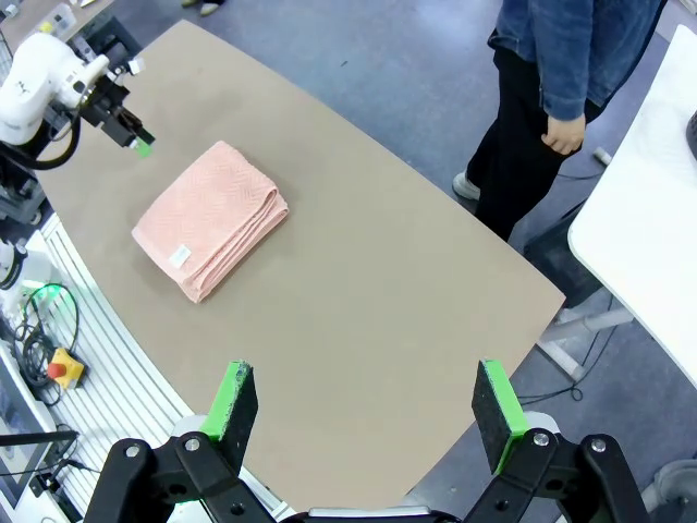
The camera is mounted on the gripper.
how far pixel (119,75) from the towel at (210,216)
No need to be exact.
32 centimeters
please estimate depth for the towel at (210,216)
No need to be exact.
67 centimeters
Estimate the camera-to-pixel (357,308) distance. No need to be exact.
67 centimeters
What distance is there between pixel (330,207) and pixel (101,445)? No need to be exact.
79 centimeters
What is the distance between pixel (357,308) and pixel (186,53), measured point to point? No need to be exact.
79 centimeters
